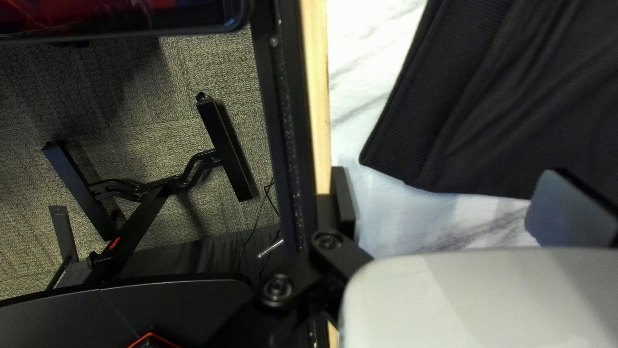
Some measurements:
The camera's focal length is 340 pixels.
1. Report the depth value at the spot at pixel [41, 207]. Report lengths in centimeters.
about 113 cm
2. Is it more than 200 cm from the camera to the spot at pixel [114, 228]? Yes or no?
no
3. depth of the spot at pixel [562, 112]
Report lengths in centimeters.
about 17 cm
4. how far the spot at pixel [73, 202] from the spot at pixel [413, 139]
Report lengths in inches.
about 50 in
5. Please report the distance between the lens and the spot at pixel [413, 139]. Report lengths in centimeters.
about 16 cm
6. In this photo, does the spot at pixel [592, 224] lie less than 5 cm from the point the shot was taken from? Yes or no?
no
